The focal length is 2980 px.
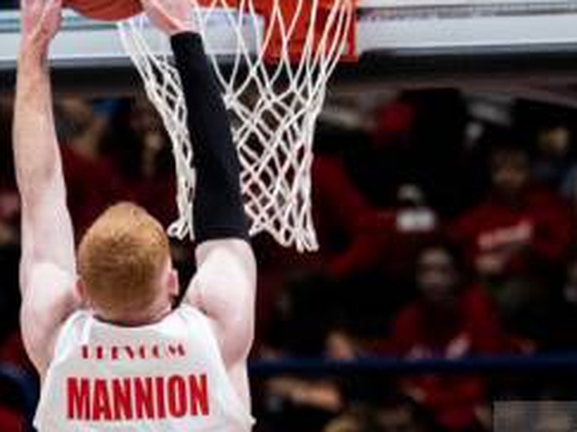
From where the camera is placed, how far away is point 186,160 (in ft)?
23.3

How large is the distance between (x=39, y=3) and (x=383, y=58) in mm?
1080

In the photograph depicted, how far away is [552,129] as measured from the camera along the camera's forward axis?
13408 mm

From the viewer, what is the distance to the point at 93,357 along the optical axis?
6.05 m

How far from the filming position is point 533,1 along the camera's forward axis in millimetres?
7156

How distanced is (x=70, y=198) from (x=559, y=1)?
5846 millimetres

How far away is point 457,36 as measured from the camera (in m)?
7.13

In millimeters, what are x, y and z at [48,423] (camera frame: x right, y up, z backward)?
(-491, -426, -6121)

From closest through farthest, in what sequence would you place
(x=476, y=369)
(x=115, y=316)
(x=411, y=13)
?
(x=115, y=316)
(x=411, y=13)
(x=476, y=369)

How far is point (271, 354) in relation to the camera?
1248 centimetres

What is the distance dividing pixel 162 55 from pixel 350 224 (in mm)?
5661

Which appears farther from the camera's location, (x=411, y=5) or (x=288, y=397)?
(x=288, y=397)

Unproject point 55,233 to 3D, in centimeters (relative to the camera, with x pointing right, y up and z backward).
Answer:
(-49, -4, -626)

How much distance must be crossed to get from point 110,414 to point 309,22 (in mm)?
1408

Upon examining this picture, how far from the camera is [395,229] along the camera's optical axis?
41.7 feet

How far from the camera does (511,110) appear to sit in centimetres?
1370

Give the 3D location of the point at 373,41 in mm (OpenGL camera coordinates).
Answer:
(205, 417, -7151)

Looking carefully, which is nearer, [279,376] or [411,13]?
[411,13]

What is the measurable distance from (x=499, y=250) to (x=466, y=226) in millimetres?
212

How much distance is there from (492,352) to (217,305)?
607 centimetres

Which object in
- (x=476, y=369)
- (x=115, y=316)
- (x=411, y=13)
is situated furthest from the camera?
(x=476, y=369)

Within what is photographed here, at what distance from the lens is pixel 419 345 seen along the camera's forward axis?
1217cm

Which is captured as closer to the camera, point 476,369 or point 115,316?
point 115,316
